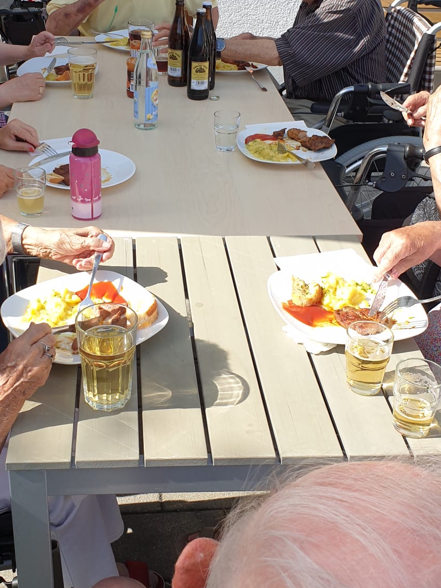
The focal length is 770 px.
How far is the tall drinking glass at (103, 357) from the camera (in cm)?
146.5
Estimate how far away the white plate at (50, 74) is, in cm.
350.4
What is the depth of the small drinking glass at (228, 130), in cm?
268.2
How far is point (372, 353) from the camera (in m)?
1.504
